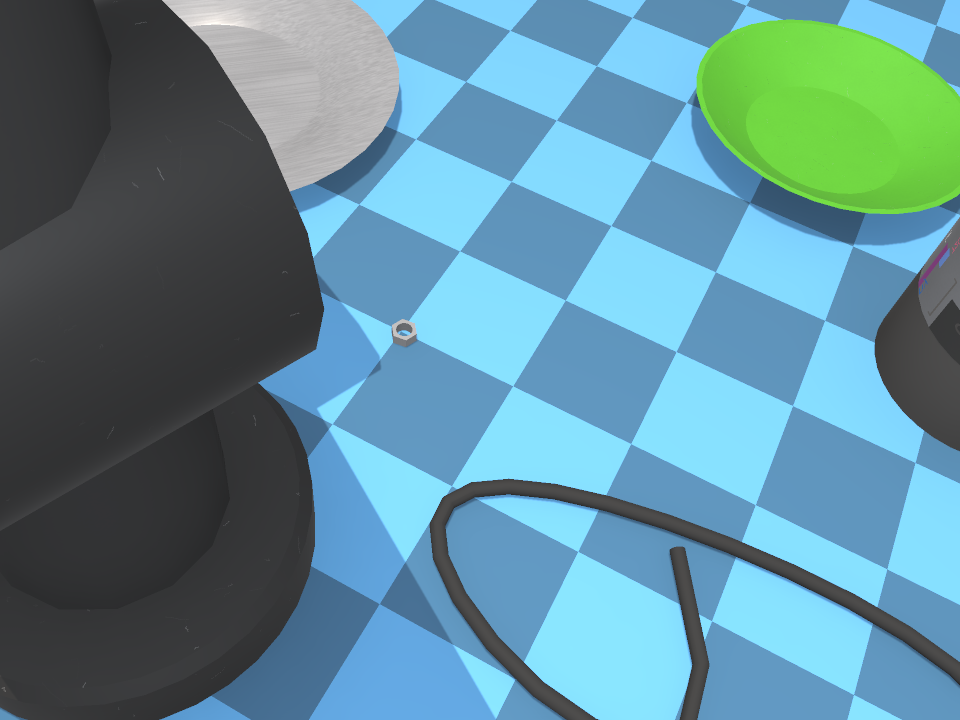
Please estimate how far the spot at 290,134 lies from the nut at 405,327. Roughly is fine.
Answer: 5 in
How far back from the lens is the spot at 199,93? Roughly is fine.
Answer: 7 in
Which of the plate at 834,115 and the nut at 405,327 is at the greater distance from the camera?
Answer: the plate
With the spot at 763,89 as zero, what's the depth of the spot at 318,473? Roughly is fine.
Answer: -6 in
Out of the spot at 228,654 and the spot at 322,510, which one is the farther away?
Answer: the spot at 322,510
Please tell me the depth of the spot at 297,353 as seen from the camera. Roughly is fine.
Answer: 9 in
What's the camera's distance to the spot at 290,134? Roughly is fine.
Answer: 18 in
